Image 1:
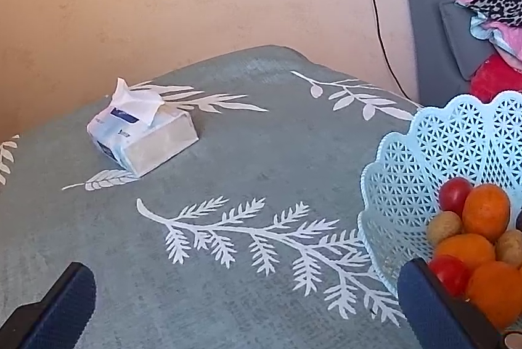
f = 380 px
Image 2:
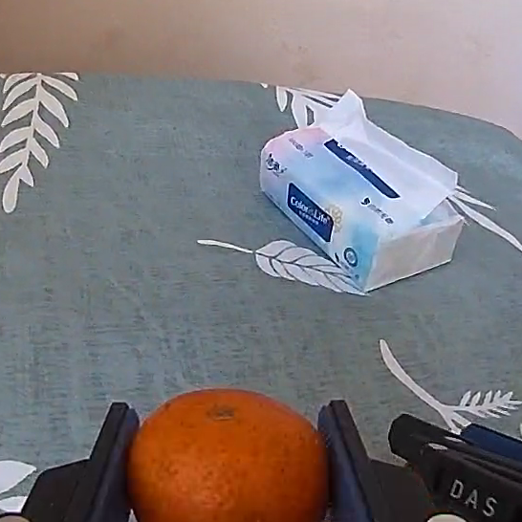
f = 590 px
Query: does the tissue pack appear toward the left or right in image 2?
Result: right
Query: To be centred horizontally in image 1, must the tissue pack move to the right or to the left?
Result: right
